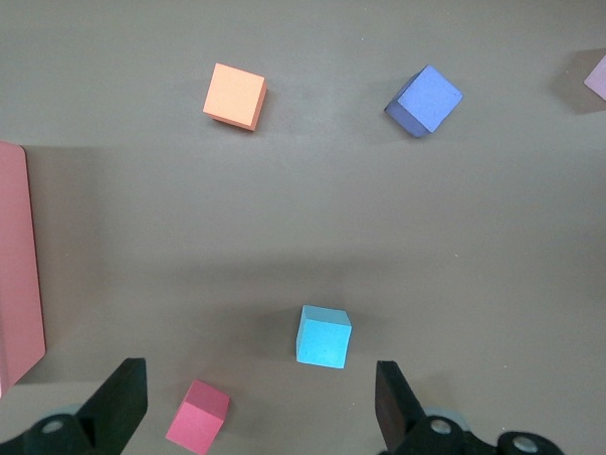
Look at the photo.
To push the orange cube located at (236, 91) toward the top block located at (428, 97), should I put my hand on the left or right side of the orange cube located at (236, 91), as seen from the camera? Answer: Left
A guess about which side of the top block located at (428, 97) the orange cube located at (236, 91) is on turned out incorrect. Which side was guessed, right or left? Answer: Right
